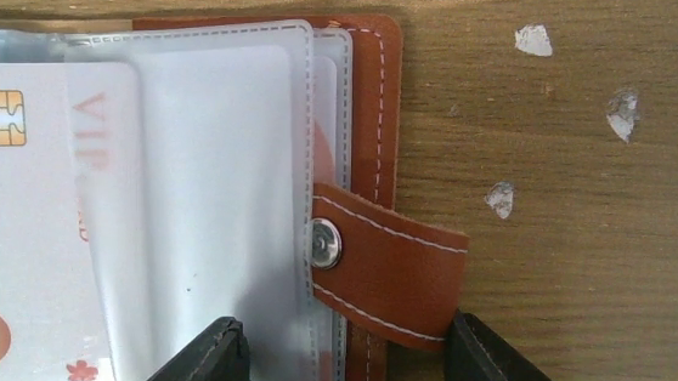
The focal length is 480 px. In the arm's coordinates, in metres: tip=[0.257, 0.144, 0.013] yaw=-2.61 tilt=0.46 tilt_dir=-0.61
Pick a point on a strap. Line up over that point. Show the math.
Strap: pixel (396, 276)
Spot straight below the gripper: (345, 343)
Offset right in the image ~ 0.011 m
Offset up in the image ~ 0.017 m
Image right, in the arm's axes = (cos(yaw), sin(yaw)) = (cos(-2.61), sin(-2.61)) = (-0.862, -0.507)
Image up, in the arm's axes = (-sin(yaw), cos(yaw)) = (0.507, -0.862)
Move = offset right * image right + offset up * image up = 0.011 * (-0.862, -0.507) + 0.017 * (0.507, -0.862) = (-0.001, -0.020) m
Goal = tip + move = (0.257, 0.144) + (-0.001, -0.020) = (0.256, 0.124) m
Length of the move = sqrt((-0.001)**2 + (-0.020)**2) = 0.02002 m
Lined up to begin with (within 0.02 m)? 0.02002 >= 0.02, so no
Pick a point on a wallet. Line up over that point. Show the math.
Wallet: pixel (235, 138)
Spot straight below the gripper: (345, 343)
Offset right in the image ~ -0.019 m
Offset up in the image ~ 0.041 m
Image right, in the arm's axes = (cos(yaw), sin(yaw)) = (cos(-2.61), sin(-2.61)) = (-0.862, -0.507)
Image up, in the arm's axes = (-sin(yaw), cos(yaw)) = (0.507, -0.862)
Move = offset right * image right + offset up * image up = -0.019 * (-0.862, -0.507) + 0.041 * (0.507, -0.862) = (0.037, -0.026) m
Goal = tip + move = (0.257, 0.144) + (0.037, -0.026) = (0.294, 0.118) m
Length of the move = sqrt(0.037**2 + (-0.026)**2) = 0.045 m
Lined up to begin with (within 0.02 m)? 0.045 >= 0.02, so no
